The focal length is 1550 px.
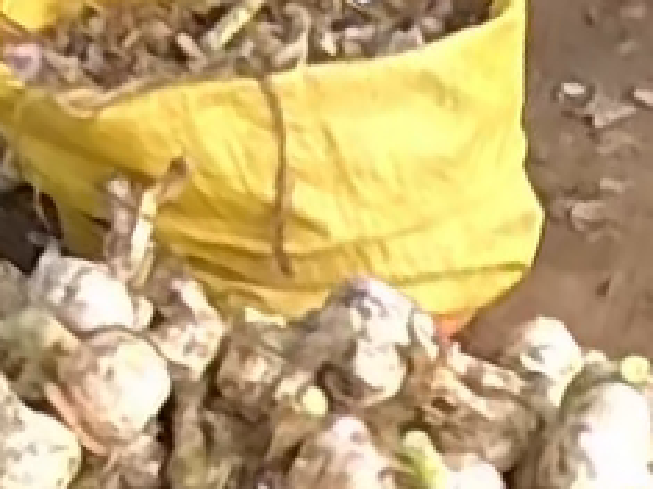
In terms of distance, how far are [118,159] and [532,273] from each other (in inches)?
13.72

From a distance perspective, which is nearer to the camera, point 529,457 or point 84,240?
point 529,457

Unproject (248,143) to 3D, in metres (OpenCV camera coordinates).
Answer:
(-0.052, -0.068, 1.045)

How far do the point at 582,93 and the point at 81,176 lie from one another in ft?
1.85

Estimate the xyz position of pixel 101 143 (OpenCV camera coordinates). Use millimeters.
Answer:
(-149, -67, 1033)

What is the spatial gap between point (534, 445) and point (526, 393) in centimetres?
3.6

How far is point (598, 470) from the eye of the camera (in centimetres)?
74.4

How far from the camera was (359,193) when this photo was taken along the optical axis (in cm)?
105.1

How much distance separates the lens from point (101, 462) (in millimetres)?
759

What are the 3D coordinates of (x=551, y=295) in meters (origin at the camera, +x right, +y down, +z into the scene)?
(0.172, 0.039, 1.184)

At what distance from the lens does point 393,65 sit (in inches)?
41.25

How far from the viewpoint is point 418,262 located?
109.5 cm

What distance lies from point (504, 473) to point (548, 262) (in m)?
0.46

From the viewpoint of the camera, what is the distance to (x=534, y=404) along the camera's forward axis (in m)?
0.83

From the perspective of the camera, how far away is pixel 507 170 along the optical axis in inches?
45.17

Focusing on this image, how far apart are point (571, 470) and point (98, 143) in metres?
0.43

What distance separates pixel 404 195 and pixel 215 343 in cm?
30.3

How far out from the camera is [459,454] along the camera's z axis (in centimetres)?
77.6

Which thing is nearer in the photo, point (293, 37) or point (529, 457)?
point (529, 457)

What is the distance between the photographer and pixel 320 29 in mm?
1169
